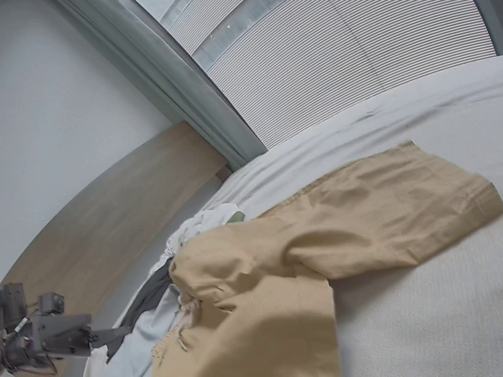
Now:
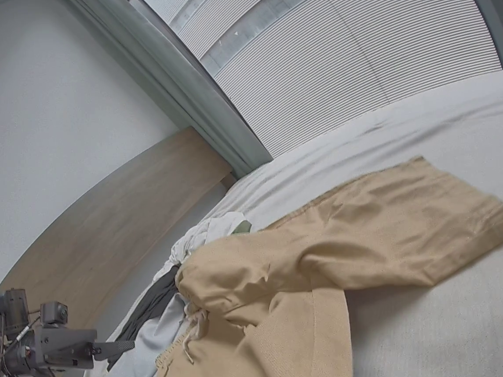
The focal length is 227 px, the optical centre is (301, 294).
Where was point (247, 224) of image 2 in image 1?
[241, 214]
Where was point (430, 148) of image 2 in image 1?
[419, 133]
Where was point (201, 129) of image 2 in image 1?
[195, 123]
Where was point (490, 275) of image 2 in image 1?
[475, 252]
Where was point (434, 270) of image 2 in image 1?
[418, 249]
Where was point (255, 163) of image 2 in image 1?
[250, 155]
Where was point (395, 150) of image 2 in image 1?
[386, 136]
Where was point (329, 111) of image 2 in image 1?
[323, 101]
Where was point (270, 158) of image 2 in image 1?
[264, 150]
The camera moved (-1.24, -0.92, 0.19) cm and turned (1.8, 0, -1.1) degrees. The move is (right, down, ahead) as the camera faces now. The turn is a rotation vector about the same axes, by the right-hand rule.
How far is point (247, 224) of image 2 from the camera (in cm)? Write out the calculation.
Same point in image 1: (241, 214)
Lens distortion: small
Corrected for the turn = (241, 214) rotated by (-1.8, 0, 1.1) degrees = (243, 221)
Parallax in x = 243 - 247 = -4 px, too small to triangulate
Depth ≈ 53.1 cm
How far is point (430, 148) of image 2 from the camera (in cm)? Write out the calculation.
Same point in image 1: (419, 133)
Lens distortion: too large to triangulate
Depth ≈ 29.6 cm
